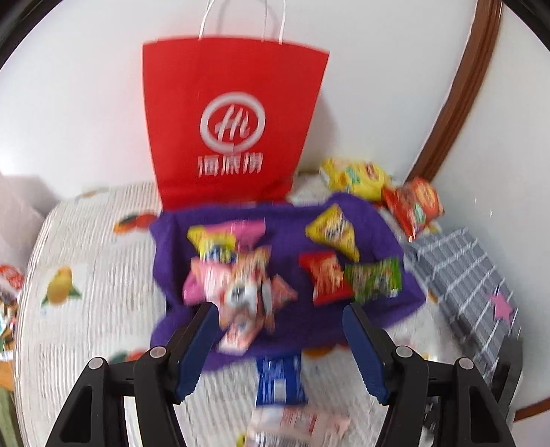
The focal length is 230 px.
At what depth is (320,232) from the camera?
0.340m

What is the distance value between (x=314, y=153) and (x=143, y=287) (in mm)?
426

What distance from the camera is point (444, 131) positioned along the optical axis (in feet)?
1.609

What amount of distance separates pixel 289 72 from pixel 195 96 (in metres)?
0.116

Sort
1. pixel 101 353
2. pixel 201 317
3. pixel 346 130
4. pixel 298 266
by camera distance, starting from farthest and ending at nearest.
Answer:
pixel 346 130 > pixel 298 266 > pixel 101 353 > pixel 201 317

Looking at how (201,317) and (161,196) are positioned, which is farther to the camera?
(161,196)

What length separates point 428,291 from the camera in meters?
0.317

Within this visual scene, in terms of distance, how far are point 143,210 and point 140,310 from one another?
7.48 inches

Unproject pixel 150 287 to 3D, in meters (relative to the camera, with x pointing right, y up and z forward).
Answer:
(-0.161, -0.079, 0.256)

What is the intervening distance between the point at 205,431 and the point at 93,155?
0.471 m

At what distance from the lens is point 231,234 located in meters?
0.258

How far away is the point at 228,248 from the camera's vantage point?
24.6 centimetres

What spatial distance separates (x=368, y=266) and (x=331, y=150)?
0.314 meters

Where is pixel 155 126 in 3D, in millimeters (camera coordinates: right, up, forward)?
(-149, 125, 243)

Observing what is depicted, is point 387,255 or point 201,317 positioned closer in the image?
point 201,317

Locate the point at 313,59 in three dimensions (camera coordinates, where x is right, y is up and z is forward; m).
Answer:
(0.047, 0.210, 0.235)

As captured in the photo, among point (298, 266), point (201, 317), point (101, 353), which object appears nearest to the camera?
point (201, 317)

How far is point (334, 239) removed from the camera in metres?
0.329

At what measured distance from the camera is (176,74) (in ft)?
0.669

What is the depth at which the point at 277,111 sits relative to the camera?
28.0cm

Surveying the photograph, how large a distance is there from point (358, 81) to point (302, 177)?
0.816 feet

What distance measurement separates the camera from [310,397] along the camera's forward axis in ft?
0.632

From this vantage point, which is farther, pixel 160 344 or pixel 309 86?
pixel 309 86
